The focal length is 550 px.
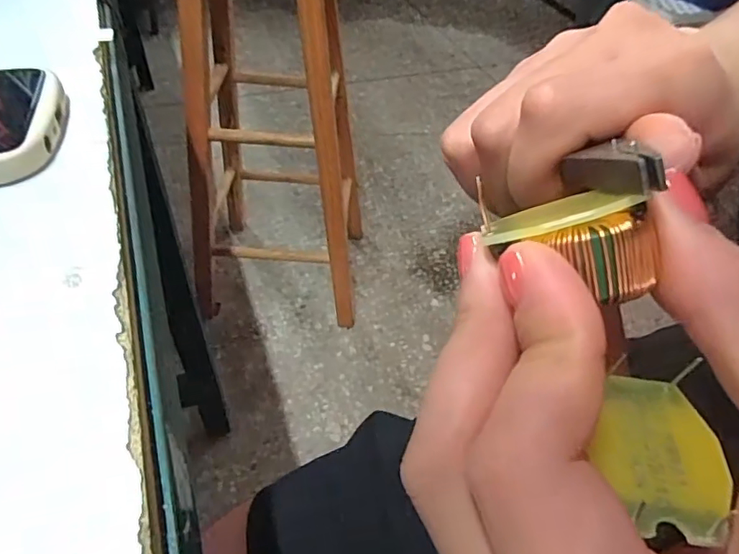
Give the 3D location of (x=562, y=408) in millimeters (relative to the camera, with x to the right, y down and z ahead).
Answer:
(29, 20, 79)

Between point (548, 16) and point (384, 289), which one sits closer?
point (384, 289)

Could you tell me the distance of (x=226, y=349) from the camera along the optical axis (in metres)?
1.05

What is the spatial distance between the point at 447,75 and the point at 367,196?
2.463 ft

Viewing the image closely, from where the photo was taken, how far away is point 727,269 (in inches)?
3.67

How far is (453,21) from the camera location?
2.32 meters

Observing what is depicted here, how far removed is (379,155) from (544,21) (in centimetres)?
134.9

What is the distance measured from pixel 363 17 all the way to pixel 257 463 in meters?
1.95

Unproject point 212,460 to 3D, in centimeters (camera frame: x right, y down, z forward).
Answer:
(-25.3, 29.7, 88.1)

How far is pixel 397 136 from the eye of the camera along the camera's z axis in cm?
162.0

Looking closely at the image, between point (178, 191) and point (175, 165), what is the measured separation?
11.8cm

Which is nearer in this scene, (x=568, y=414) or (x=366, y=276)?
(x=568, y=414)

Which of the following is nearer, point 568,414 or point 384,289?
point 568,414

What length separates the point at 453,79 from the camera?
1883 millimetres

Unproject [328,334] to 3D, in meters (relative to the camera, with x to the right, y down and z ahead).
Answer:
(-0.082, 0.116, 1.090)

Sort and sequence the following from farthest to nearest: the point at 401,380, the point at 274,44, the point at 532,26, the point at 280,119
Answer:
the point at 532,26
the point at 274,44
the point at 280,119
the point at 401,380

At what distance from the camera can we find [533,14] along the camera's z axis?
2416 mm

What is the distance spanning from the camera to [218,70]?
3.170 feet

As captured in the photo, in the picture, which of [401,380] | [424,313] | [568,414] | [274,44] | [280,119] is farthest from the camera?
[274,44]

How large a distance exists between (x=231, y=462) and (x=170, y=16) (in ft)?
6.18

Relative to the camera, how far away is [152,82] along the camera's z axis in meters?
1.69

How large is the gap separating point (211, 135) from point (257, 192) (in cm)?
54.8

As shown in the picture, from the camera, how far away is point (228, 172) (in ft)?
3.77
